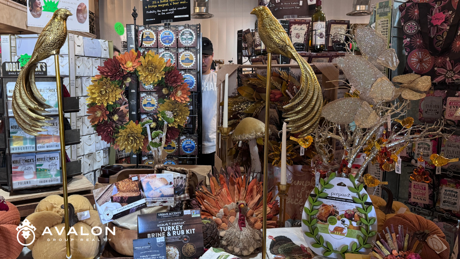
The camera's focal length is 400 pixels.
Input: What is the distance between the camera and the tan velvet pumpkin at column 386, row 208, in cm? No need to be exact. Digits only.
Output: 137
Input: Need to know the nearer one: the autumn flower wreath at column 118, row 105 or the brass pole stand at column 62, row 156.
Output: brass pole stand
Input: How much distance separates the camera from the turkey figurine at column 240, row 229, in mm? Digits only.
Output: 1239
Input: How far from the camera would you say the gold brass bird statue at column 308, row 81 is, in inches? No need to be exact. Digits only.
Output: 44
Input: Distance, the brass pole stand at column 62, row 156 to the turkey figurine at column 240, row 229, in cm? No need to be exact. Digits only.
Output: 58
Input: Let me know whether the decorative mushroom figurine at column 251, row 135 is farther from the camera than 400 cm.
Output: No
